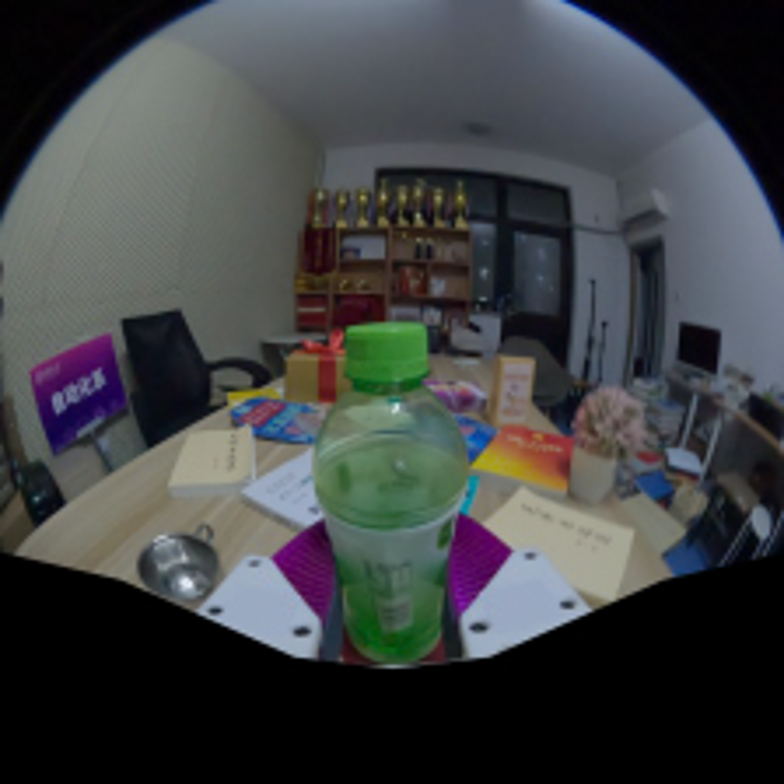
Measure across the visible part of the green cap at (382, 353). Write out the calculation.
Actual size ≈ 2.3 cm
Edges: (348, 353), (425, 353)
Size in pixels = 425 − 348 = 77 px
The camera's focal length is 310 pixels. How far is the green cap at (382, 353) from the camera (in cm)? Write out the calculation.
Depth = focal length × actual size / size in pixels = 310 × 2.3 / 77 = 9.3 cm
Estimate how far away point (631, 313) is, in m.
2.745
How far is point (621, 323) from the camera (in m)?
2.885
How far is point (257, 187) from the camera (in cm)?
190.6
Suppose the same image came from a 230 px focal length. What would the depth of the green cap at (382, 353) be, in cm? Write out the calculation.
Depth = focal length × actual size / size in pixels = 230 × 2.3 / 77 = 6.9 cm
